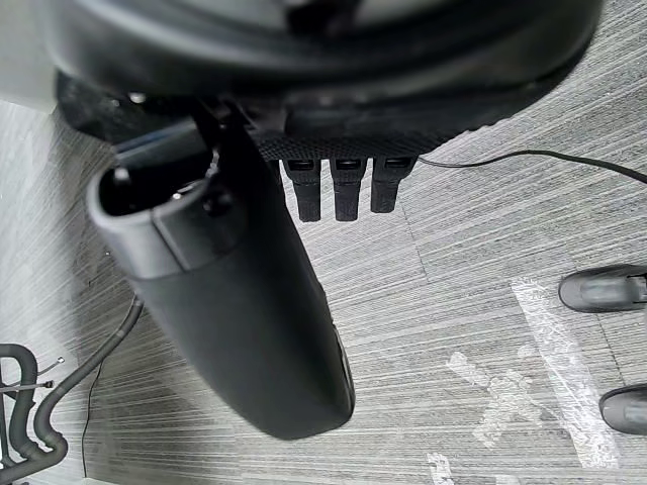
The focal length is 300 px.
Given 0.2 m, is the spot at (486, 469) nearer the camera than that?
Nope
Estimate depth: the spot at (560, 383). Report lengths in metres. Digits only.
0.520
Work out whether the spot at (360, 443) or the spot at (164, 320) is the more distant one.
spot at (360, 443)
